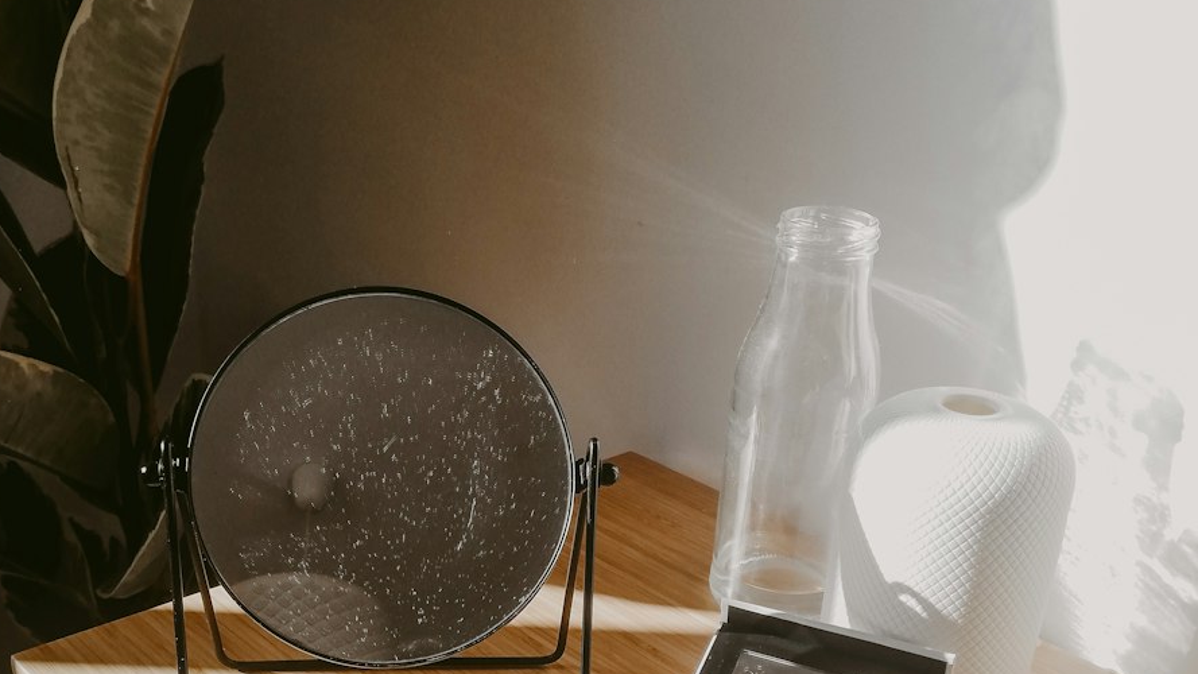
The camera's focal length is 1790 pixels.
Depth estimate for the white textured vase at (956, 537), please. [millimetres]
720 millimetres, roughly.
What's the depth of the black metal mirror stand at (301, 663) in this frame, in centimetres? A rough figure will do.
Roughly 80 centimetres.
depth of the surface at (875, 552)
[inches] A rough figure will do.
Somewhere near 29 inches.
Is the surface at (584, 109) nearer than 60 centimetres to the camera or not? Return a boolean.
False
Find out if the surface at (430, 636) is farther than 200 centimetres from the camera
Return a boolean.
False
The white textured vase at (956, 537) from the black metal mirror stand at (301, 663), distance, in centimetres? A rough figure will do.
My estimate is 29 centimetres.
